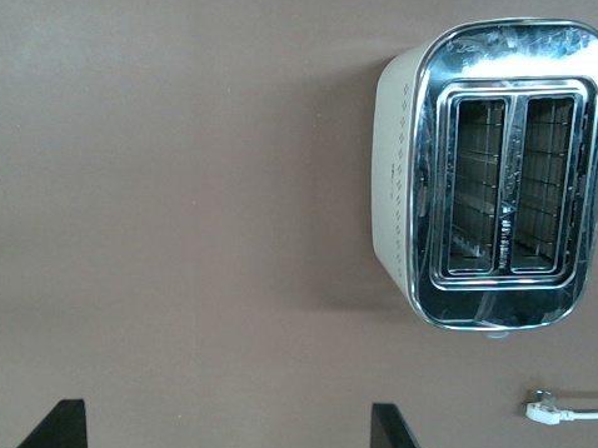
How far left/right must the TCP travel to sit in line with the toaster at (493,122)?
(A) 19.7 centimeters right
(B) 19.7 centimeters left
(A)
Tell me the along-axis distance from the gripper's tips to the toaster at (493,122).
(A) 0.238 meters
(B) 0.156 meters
(A)
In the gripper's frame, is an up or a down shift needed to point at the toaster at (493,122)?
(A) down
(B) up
(B)
